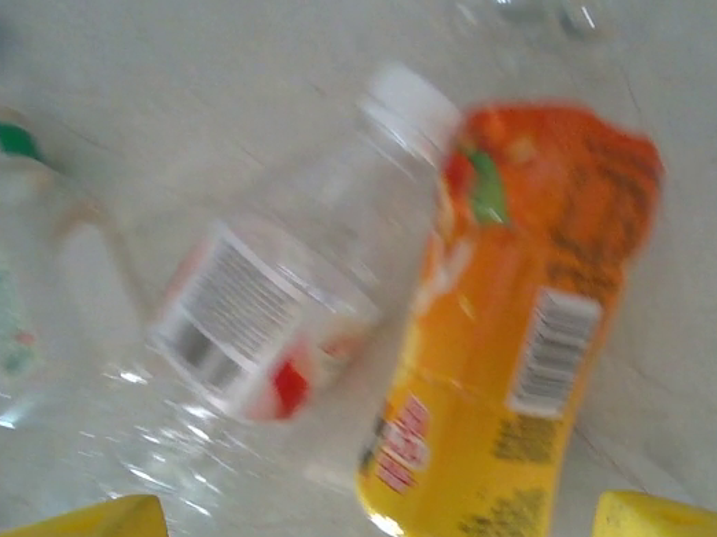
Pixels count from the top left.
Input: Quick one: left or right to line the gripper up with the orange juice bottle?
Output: Right
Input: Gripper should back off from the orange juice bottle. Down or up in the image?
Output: Down
